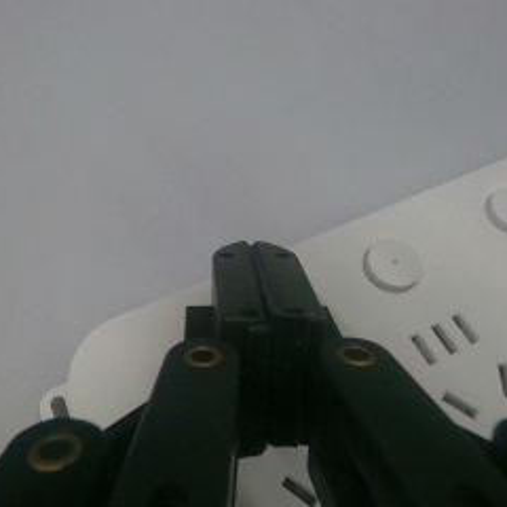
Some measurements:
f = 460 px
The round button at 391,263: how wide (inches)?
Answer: 0.5 inches
